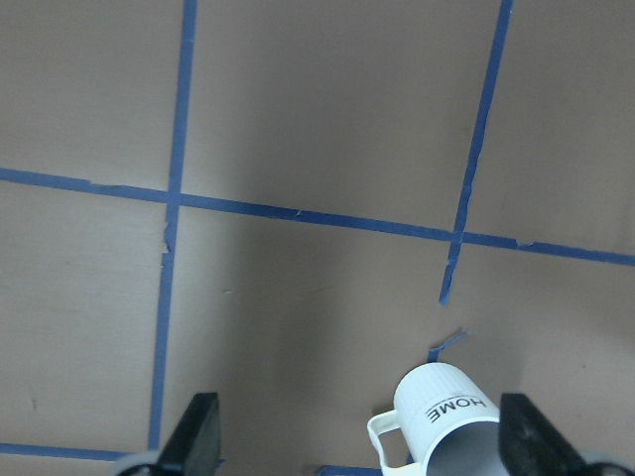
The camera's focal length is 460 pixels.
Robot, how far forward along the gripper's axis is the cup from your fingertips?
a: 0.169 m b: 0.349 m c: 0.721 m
a: 0.169 m

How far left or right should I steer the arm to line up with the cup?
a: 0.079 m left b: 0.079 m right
b: 0.079 m right

